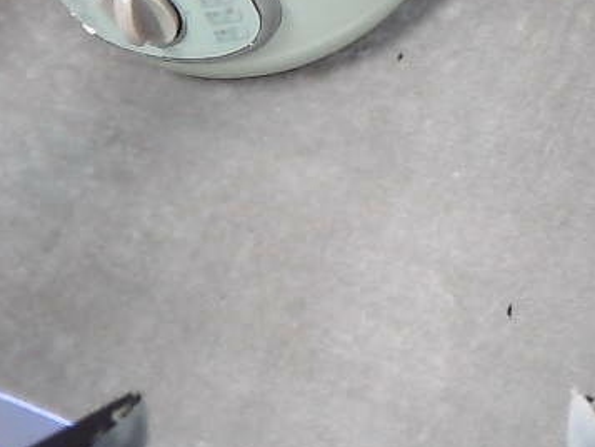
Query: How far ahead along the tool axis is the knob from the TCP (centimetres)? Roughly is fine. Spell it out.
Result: twenty-six centimetres
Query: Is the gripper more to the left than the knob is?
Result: no
